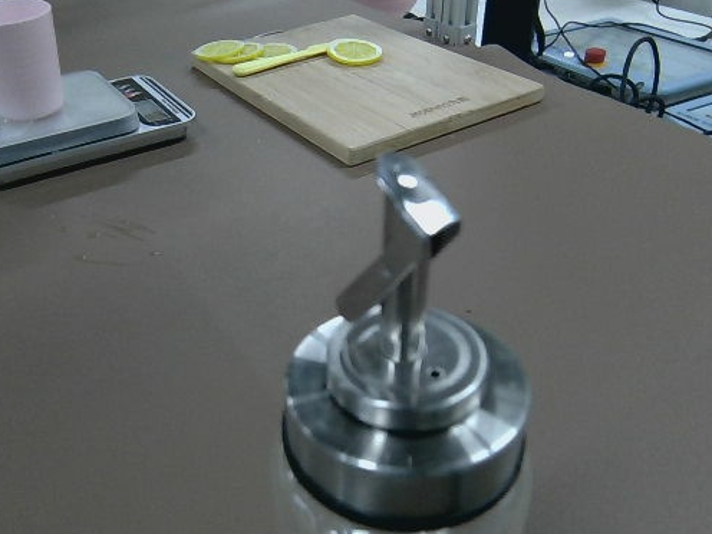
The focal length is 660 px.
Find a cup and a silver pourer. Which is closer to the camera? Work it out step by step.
Cup: at (6, 35), depth ≈ 51.4 cm
Silver pourer: at (405, 415), depth ≈ 16.3 cm
Comparison: 16.3 < 51.4
Closer to the camera: silver pourer
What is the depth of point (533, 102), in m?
0.659
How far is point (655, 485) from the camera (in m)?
0.310
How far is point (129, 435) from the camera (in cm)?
34.3
